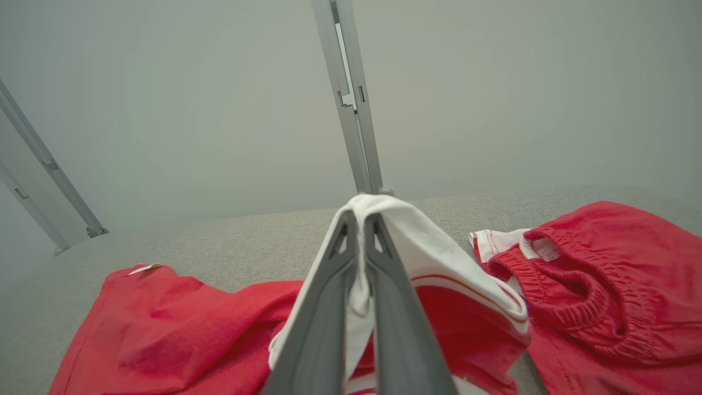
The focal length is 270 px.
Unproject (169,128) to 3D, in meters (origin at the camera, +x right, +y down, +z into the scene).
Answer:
(-0.408, -0.152, 0.598)

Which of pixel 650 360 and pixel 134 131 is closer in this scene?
pixel 650 360

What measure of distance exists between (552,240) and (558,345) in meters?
0.074

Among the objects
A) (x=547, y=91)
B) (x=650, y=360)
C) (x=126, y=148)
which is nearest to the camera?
(x=650, y=360)

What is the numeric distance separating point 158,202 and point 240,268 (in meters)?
0.591

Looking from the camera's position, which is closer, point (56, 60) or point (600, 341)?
point (600, 341)

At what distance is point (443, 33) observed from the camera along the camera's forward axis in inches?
16.86

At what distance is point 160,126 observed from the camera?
23.53 inches

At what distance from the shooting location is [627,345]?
0.138 meters

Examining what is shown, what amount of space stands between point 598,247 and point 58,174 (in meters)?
1.144

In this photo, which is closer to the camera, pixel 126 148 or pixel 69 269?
pixel 69 269

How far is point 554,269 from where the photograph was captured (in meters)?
0.192

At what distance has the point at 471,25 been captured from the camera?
41.8cm

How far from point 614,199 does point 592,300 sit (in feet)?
0.806

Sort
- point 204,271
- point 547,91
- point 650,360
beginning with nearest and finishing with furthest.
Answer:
point 650,360 → point 204,271 → point 547,91

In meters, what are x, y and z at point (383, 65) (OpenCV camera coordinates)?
(0.054, -0.226, 0.467)

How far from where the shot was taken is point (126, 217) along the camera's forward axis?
78.3 centimetres

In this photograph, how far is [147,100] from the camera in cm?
56.6

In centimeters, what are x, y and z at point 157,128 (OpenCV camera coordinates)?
(-44.0, -15.2, 60.2)

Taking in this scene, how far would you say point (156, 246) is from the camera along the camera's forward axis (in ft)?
1.307

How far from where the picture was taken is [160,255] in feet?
1.215

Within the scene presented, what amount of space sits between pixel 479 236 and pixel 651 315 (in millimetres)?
119

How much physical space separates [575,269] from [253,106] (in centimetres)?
55.3
